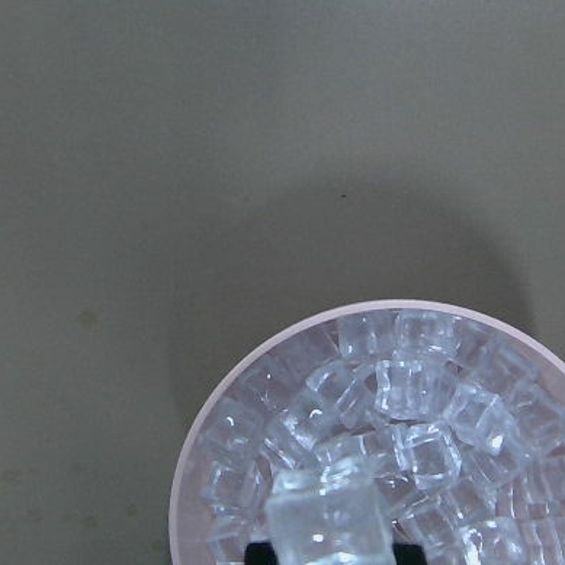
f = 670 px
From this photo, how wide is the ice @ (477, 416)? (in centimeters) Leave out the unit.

2.7

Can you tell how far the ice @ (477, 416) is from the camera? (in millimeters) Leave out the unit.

305

